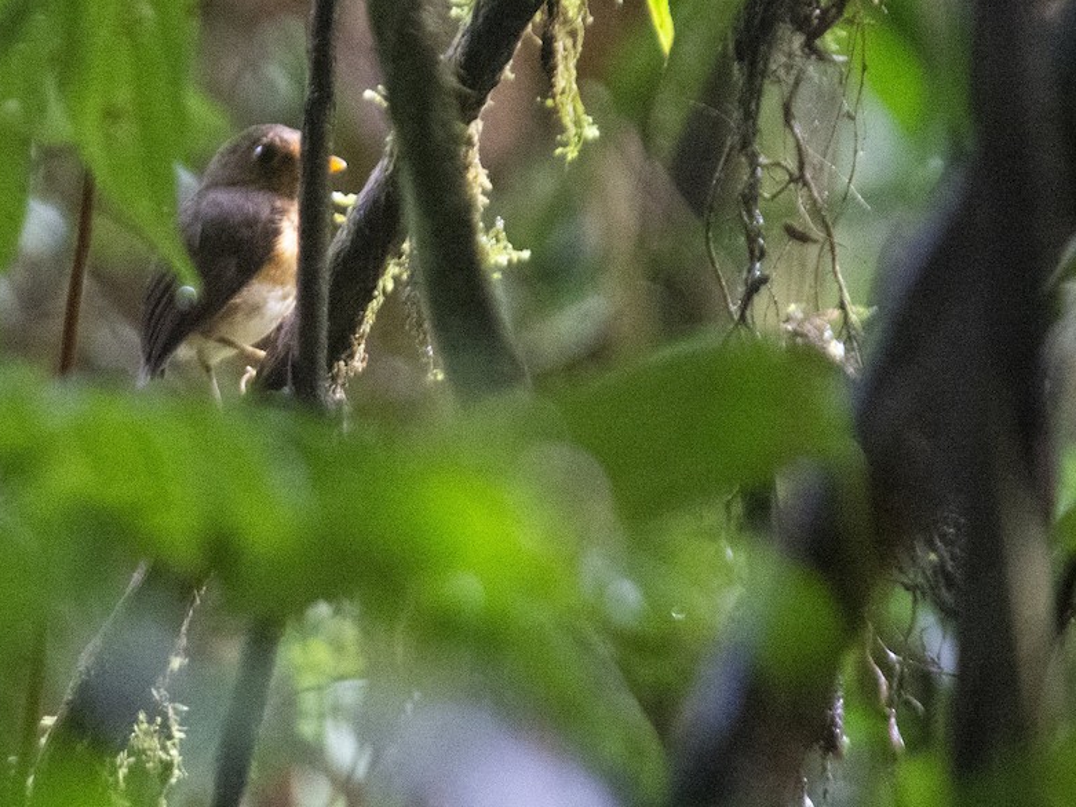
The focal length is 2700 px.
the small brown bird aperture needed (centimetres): 4.0
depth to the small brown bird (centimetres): 87.5
